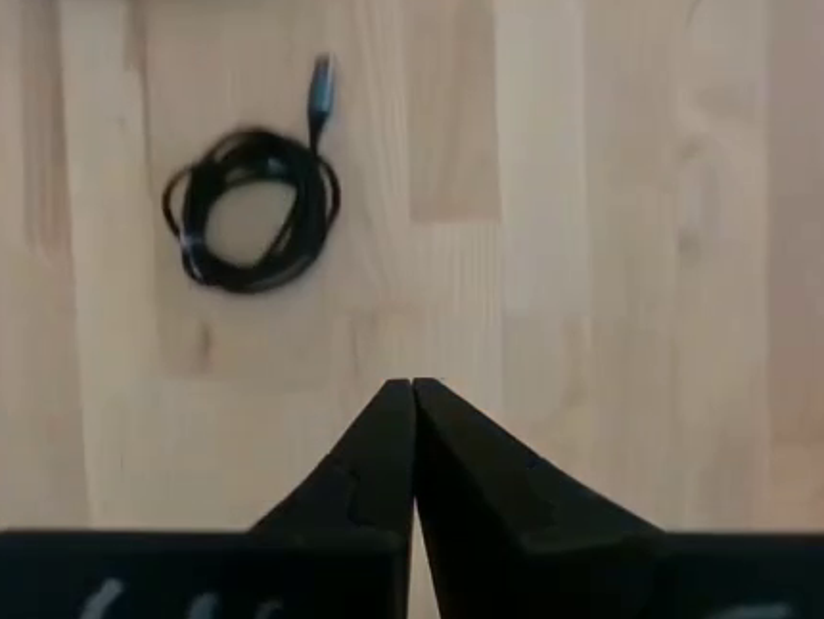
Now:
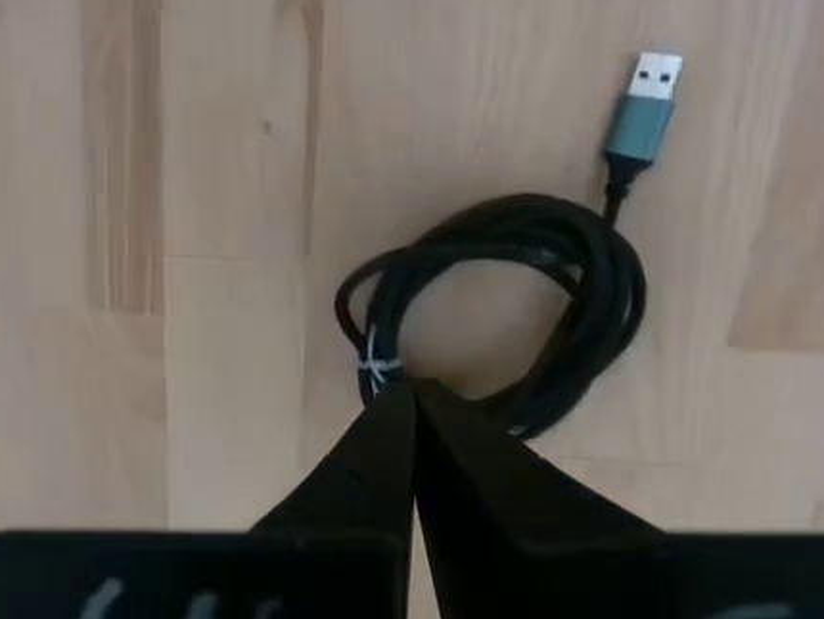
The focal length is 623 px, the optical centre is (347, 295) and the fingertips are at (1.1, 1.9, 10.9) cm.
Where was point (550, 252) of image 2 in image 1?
[277, 162]
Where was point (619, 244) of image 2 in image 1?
[312, 153]
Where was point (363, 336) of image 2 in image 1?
[178, 227]
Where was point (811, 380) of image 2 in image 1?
[470, 239]
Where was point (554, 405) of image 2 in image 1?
[295, 258]
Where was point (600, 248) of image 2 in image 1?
[300, 155]
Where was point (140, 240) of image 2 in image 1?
[56, 197]
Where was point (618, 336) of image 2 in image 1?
[323, 208]
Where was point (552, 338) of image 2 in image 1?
[289, 219]
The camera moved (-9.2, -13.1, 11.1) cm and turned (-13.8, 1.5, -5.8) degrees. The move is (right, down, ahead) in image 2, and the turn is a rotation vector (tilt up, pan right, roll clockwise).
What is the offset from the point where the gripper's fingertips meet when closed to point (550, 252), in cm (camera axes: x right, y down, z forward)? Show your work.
Match in image 1: (277, 162)
Lens distortion: small
Without the rotation = (277, 162) rotated by (13.8, -1.5, 5.8) degrees = (277, -16)
Parallax in x = 277 − 550 = -273 px
Pixels from centre = 277 − 347 = -70 px
Depth = (focal length × move right − pixels from centre × move ahead) / parallax = (623 × (-9.2) − (-70) × 11.1) / (-273) = (-5731.6 − (-777)) / (-273) = -4954.6 / (-273) = 18.1 cm
Right of the camera = (x − centre x) × depth / focal length = (550 − 347) × 18.1 / 623 = 5.9 cm
Down from the camera = (y − centre y) × depth / focal length = (252 − 295) × 18.1 / 623 = -1.2 cm
From the fingertips = (right, down, depth) − fingertips = (5.9, -1.2, 18.1) − (1.1, 1.9, 10.9) = (4.8, -3.1, 7.2) cm
If I closed now, would that point be between the fingertips? no
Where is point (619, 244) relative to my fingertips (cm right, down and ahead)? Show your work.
Match in image 1: (312, 153)
Lens distortion: small
Without the rotation = (312, 153) rotated by (13.8, -1.5, 5.8) degrees = (316, -22)
Parallax in x = 316 − 619 = -303 px
Pixels from centre = 316 − 347 = -31 px
Depth = (focal length × move right − pixels from centre × move ahead) / parallax = (623 × (-9.2) − (-31) × 11.1) / (-303) = (-5731.6 − (-344.1)) / (-303) = -5387.5 / (-303) = 17.8 cm
Right of the camera = (x − centre x) × depth / focal length = (619 − 347) × 17.8 / 623 = 7.8 cm
Down from the camera = (y − centre y) × depth / focal length = (244 − 295) × 17.8 / 623 = -1.5 cm
From the fingertips = (right, down, depth) − fingertips = (7.8, -1.5, 17.8) − (1.1, 1.9, 10.9) = (6.7, -3.4, 6.9) cm
If I closed now, would that point be between the fingertips? no
